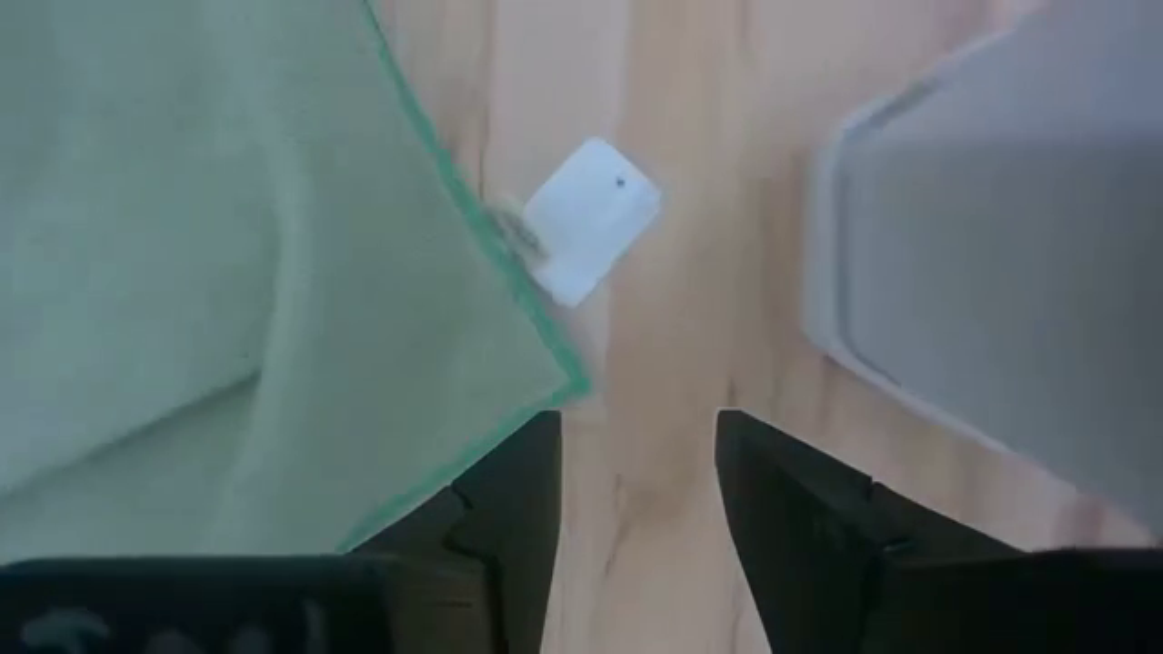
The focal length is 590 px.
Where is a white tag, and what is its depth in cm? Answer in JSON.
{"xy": [595, 206], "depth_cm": 19.6}
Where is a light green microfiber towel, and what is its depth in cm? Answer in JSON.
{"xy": [284, 346], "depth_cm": 18.2}
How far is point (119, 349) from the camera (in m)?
0.178
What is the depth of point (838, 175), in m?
0.192
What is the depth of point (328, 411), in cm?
18.6
